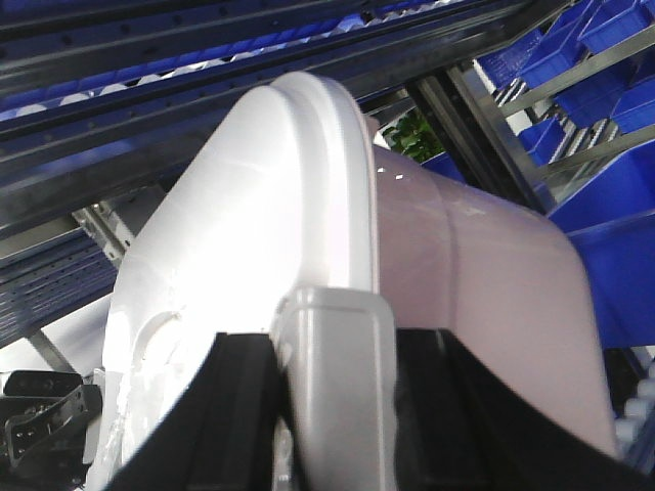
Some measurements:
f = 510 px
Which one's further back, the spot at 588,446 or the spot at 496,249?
The spot at 496,249.
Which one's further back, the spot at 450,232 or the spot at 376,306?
The spot at 450,232.
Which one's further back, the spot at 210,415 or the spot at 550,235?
The spot at 550,235.
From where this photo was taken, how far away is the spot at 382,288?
147mm.
